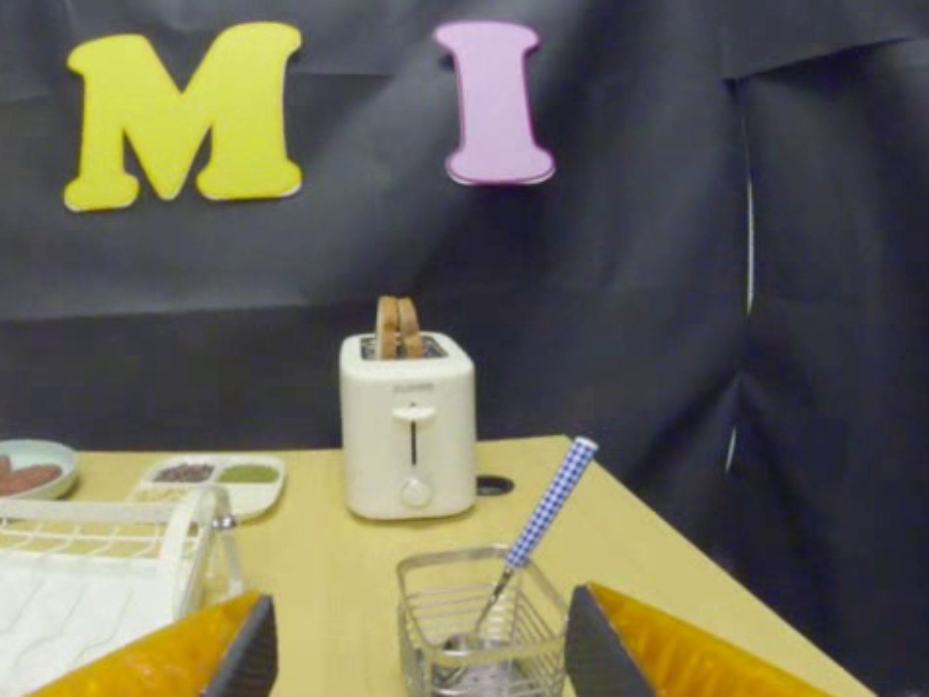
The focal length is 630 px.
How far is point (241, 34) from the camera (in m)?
0.776
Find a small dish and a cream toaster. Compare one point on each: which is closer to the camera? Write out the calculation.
Small dish: pixel (244, 473), depth ≈ 65.6 cm
Cream toaster: pixel (401, 395), depth ≈ 53.7 cm
Depths: 53.7 < 65.6
Closer to the camera: cream toaster
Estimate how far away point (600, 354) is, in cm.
94.1
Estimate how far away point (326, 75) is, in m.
0.815
